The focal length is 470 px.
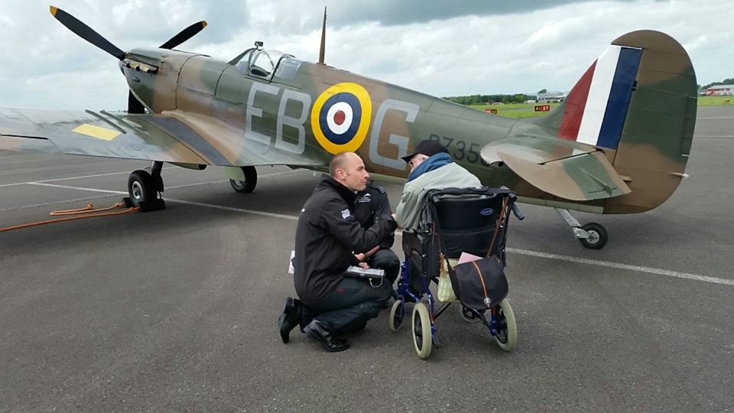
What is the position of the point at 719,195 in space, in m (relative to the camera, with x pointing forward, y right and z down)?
(7.95, 5.91, -0.19)

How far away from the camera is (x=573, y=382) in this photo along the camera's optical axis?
279 cm

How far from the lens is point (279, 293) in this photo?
4285 millimetres

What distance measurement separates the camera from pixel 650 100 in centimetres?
480

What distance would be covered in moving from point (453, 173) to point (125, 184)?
394 inches

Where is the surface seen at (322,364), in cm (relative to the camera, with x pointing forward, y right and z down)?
(307, -29, 102)

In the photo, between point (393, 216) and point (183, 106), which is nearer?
point (393, 216)

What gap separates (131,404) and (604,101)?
4966 millimetres

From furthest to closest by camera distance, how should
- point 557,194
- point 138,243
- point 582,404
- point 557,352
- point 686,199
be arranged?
point 686,199 > point 138,243 > point 557,194 > point 557,352 > point 582,404

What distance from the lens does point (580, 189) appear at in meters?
4.27

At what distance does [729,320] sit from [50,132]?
8060mm

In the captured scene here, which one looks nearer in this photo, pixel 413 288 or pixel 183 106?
pixel 413 288

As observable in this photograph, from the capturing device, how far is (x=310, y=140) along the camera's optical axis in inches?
288

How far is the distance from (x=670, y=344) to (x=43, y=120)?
824cm

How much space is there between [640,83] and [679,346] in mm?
2800

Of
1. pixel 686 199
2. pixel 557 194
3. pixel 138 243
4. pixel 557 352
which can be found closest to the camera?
pixel 557 352

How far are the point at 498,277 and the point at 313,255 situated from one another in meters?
1.18

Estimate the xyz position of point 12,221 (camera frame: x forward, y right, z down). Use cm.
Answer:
(732, -548, 23)

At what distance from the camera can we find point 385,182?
6.87 m

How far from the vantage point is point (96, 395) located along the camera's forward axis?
277 cm

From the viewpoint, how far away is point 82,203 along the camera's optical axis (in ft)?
28.5

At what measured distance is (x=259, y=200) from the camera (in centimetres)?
862
